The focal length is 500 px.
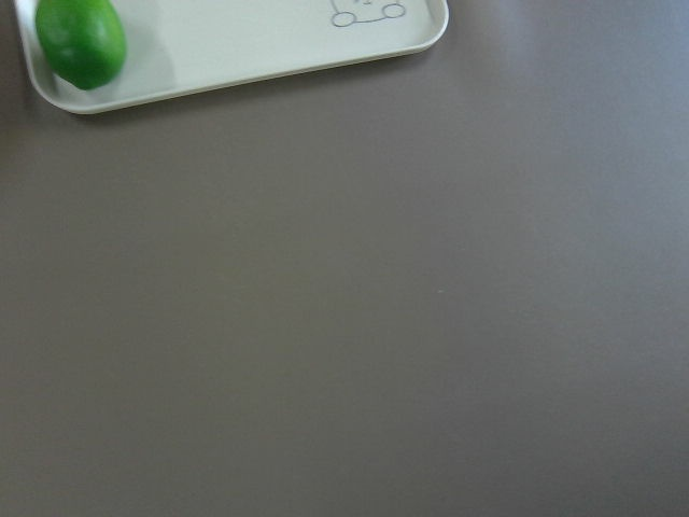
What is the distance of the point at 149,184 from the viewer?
0.354 m

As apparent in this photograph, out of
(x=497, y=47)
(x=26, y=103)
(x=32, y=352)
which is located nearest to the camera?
(x=32, y=352)

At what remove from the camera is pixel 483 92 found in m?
0.398

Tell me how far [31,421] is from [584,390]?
38.0 centimetres

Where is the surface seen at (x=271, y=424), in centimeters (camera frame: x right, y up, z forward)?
(-4.9, -11.0, 33.8)

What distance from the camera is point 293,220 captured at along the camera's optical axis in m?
0.362

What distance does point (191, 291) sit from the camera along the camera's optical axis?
34.5cm

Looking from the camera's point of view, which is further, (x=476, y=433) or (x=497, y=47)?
(x=497, y=47)

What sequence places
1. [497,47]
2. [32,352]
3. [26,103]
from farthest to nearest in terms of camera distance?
[497,47]
[26,103]
[32,352]

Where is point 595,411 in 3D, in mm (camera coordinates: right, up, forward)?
(184, -110, 366)

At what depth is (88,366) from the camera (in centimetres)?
33.0

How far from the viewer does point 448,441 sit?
1.149 feet

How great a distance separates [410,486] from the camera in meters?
0.342

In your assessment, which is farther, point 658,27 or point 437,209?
point 658,27

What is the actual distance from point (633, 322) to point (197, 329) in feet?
1.060

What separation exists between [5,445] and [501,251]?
0.361 m

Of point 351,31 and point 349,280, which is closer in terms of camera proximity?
point 349,280

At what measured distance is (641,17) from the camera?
0.428 meters

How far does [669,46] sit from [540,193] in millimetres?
185

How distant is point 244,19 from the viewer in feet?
1.251

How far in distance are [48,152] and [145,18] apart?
0.400 feet

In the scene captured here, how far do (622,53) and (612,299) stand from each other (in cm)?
21.0

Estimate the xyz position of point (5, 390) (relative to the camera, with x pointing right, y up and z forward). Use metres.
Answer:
(-0.219, -0.083, 0.321)
